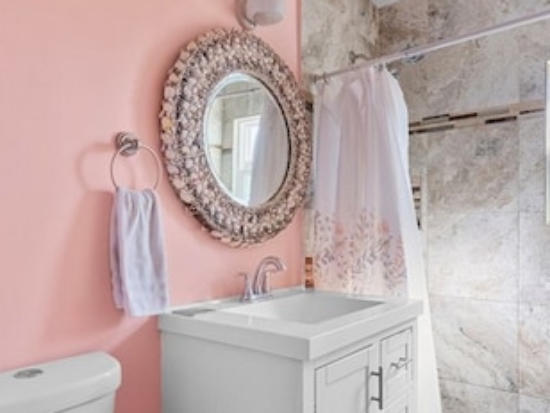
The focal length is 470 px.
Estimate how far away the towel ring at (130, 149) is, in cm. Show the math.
Opposite edges: (119, 131), (119, 187)
Real size ≈ 16.4 cm
Size in pixels = 187 − 131 = 56 px
Distance = focal length × real size ÷ size in pixels = 470 × 16.4 ÷ 56 = 137.6 cm
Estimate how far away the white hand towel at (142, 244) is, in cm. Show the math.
Opposite edges: (131, 188), (141, 317)
Real size ≈ 37.3 cm
Size in pixels = √((141 − 131)² + (317 − 188)²) = 129 px
Distance = focal length × real size ÷ size in pixels = 470 × 37.3 ÷ 129 = 135.9 cm
